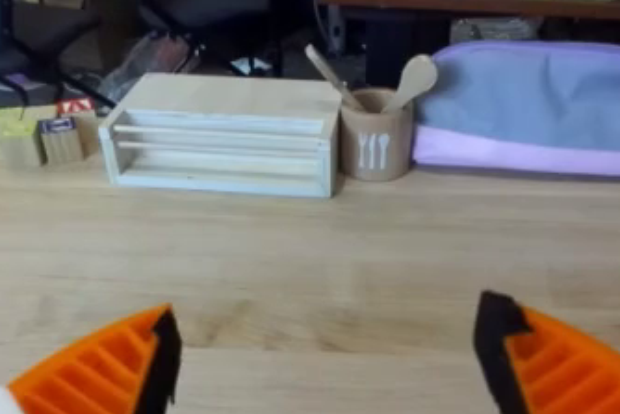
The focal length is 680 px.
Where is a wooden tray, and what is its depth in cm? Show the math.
Pixel: (218, 132)
Edges: (101, 127), (338, 141)
Apparent span = sqrt((338 - 101)^2 + (141 - 127)^2) = 237 px
Real span ≈ 19.0 cm
Distance from the camera = focal length * real span / apparent span = 680 * 19.0 / 237 = 54.5 cm
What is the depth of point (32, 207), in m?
0.54
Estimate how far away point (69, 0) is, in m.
2.67
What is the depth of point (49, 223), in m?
0.52
